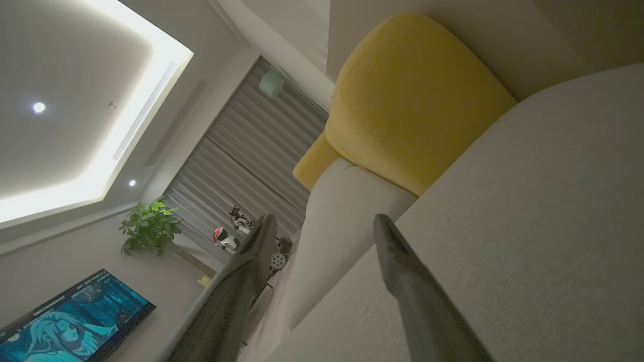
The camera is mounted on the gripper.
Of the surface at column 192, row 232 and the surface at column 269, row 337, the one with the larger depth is the surface at column 192, row 232.
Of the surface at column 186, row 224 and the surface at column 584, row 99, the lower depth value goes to the surface at column 584, row 99.
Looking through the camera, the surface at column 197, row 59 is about 9.7 feet away.
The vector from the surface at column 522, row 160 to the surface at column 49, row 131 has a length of 10.5 feet.
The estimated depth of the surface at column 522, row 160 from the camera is 1.0 feet.
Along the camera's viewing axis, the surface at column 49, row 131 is 6.7 feet out.
